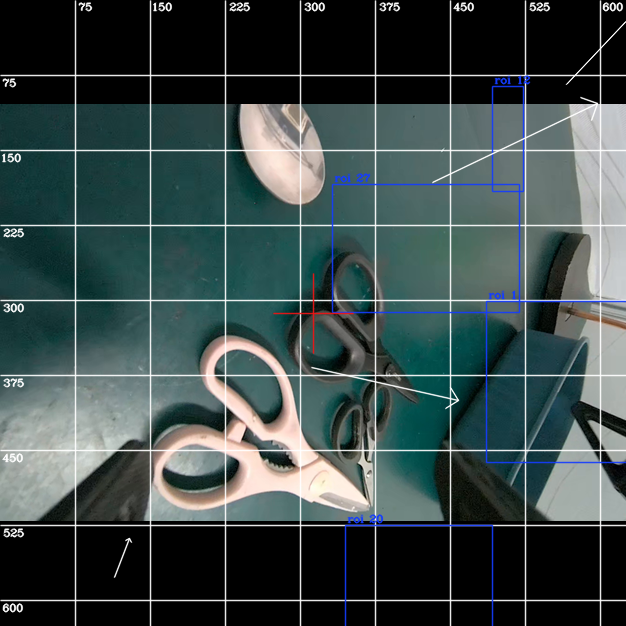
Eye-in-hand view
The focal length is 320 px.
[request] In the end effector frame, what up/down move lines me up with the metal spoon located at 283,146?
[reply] 7.7 centimeters up
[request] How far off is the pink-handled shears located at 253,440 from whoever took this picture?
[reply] Roughly 17.2 centimeters
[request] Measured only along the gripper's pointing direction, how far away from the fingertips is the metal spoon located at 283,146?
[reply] Roughly 7.5 centimeters
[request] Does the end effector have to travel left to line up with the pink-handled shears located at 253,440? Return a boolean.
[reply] True
